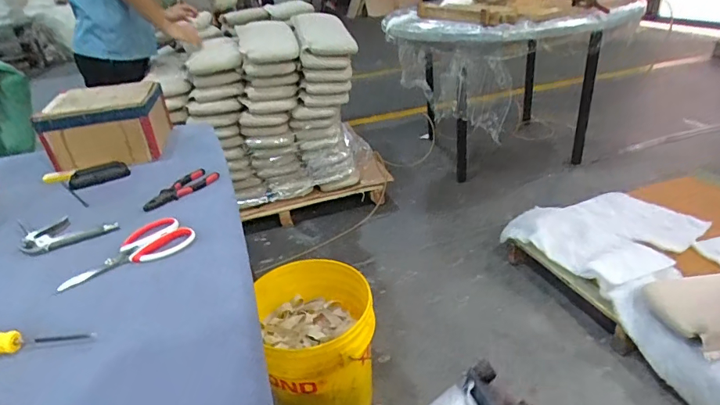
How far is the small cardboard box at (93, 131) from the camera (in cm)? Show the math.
Endpoints: (37, 133), (170, 119)
Physical span ≈ 31.2 cm
Span in pixels = √((170 − 37)² + (133 − 119)²) = 134 px
Focal length ≈ 450 px
Distance = focal length × physical span / span in pixels = 450 × 31.2 / 134 = 104.8 cm
